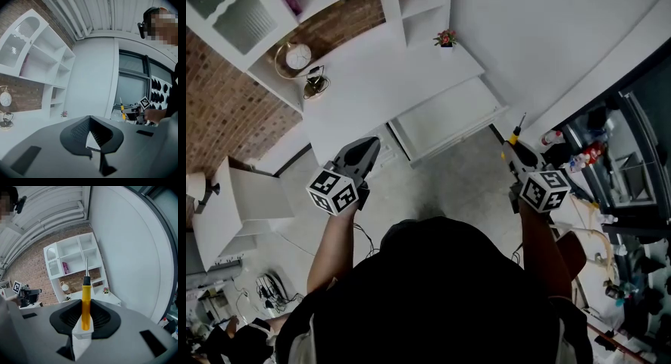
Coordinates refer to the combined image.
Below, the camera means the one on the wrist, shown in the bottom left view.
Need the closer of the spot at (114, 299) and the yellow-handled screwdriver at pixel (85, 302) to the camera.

yellow-handled screwdriver at pixel (85, 302)

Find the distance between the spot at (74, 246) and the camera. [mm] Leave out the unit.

1078

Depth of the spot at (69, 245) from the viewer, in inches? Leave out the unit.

41.9

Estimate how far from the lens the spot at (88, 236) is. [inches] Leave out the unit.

36.2

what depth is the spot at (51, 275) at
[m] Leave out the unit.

0.841

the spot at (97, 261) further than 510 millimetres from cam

yes

